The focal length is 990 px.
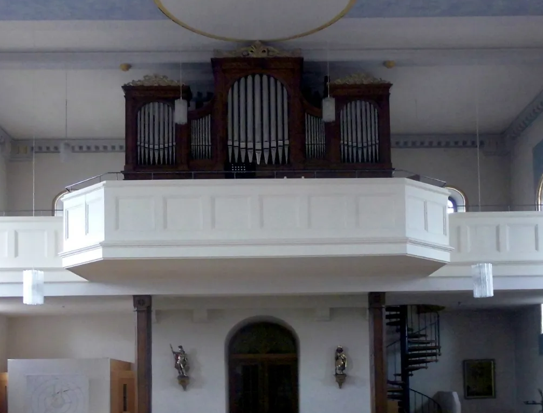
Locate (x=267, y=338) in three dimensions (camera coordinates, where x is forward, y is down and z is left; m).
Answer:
(20.75, 2.77, 0.08)

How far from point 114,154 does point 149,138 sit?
6175 mm

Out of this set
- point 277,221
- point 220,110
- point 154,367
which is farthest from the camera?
point 154,367

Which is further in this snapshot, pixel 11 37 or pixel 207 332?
pixel 207 332

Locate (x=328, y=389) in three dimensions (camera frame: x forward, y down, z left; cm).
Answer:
(1977, 365, -113)

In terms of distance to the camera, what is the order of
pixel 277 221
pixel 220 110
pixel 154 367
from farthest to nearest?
pixel 154 367 > pixel 220 110 > pixel 277 221

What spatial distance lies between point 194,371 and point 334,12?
838cm

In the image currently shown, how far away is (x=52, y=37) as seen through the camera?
52.7 feet

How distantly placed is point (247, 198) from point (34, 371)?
21.6 feet

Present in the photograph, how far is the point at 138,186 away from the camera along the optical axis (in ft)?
44.9

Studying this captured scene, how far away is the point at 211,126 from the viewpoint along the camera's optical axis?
16.4 m

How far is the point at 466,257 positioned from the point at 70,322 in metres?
10.1

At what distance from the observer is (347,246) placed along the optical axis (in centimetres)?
1356

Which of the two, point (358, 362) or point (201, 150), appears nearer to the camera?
point (201, 150)

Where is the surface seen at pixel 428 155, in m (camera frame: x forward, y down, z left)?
(22.54, -1.16, -3.60)

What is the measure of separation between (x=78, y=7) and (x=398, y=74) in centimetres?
632

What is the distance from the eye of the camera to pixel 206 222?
13716 millimetres

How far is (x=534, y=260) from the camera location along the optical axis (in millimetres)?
15154

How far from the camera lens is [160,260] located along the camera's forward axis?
13631mm

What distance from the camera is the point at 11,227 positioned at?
1516 cm

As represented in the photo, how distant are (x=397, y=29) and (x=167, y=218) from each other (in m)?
5.02

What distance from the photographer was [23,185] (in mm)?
22403

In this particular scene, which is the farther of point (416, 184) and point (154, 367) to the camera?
point (154, 367)
